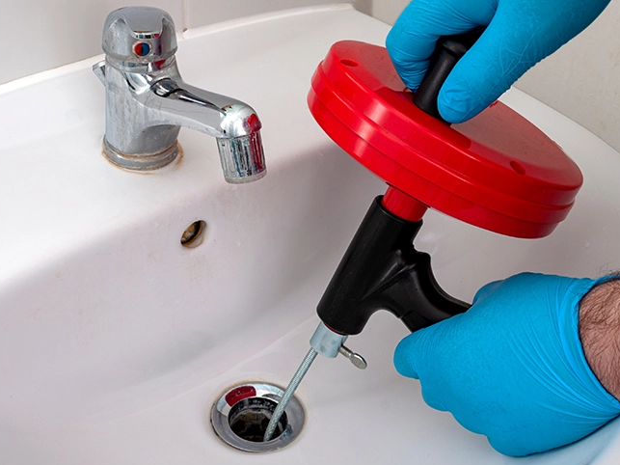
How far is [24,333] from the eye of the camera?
0.46m

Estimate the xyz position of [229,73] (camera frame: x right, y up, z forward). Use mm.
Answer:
(-71, 141, 665)

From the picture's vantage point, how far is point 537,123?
0.65 metres

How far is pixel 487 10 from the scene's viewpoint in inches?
16.7

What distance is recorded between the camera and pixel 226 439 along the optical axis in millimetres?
549

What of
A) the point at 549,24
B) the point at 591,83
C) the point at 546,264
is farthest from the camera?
the point at 591,83

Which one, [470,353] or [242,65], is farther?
[242,65]

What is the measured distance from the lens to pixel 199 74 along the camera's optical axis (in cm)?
65

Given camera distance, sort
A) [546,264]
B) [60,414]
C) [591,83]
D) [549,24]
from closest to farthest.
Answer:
[549,24], [60,414], [546,264], [591,83]

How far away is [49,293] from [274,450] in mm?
202

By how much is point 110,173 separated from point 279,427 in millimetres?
232

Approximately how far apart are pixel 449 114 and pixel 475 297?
15cm

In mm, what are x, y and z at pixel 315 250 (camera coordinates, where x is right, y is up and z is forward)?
(5, -16, 650)

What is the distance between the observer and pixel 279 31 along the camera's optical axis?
721 millimetres

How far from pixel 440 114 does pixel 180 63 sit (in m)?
0.29

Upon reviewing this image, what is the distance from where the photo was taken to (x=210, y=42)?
669 mm

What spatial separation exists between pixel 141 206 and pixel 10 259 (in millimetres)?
94

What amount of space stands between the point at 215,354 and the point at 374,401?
0.13 metres

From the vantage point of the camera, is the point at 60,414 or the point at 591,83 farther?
the point at 591,83

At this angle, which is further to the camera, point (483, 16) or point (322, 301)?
point (322, 301)

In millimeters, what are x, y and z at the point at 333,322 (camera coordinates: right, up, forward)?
(16, -61, 505)

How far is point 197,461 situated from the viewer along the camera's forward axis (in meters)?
0.52

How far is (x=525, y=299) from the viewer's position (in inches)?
17.9
